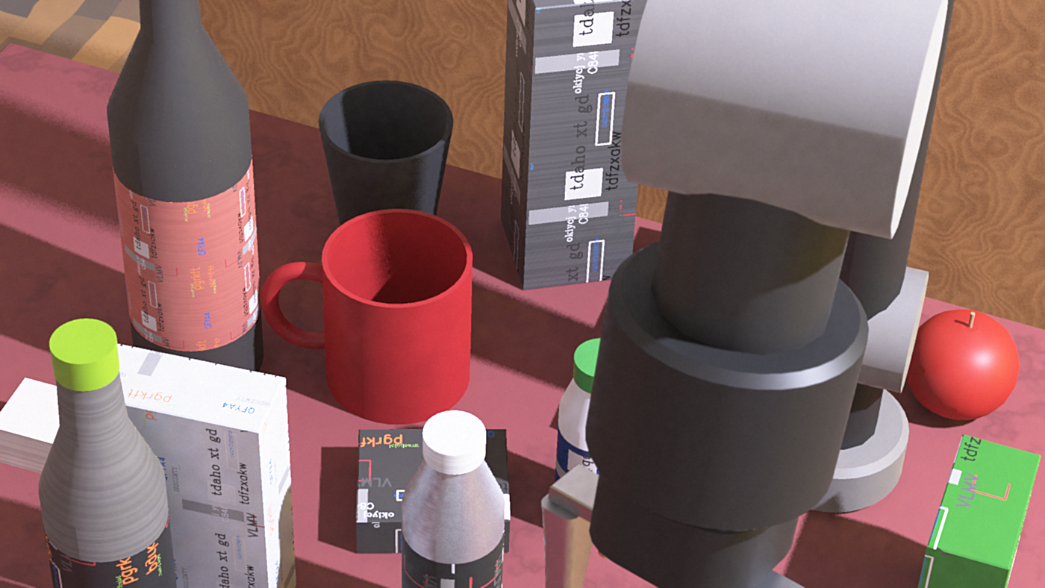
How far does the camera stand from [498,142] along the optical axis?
1.859m

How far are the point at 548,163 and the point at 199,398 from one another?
322 mm

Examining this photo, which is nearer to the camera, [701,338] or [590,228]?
[701,338]

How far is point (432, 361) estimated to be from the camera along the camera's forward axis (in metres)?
1.314

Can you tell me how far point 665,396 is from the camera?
2.095ft

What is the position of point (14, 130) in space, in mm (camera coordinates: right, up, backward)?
(-335, 108, -1531)

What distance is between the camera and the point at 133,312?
4.348 ft

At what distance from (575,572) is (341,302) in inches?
22.43

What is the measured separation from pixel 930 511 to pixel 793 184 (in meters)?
0.738

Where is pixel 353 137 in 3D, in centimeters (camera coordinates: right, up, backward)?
(-10.5, 9.7, -144.7)

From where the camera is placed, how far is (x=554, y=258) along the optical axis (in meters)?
1.416

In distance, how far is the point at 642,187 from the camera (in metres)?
1.831

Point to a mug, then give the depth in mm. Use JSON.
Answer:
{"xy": [389, 340], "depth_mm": 1295}

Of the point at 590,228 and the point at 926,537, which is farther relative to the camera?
the point at 590,228

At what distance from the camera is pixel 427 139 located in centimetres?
144.5

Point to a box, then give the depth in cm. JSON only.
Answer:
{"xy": [979, 516], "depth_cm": 116.5}

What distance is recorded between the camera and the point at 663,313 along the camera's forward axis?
2.120 ft

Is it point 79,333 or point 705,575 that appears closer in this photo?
point 705,575

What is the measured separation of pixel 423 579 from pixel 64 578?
0.174m
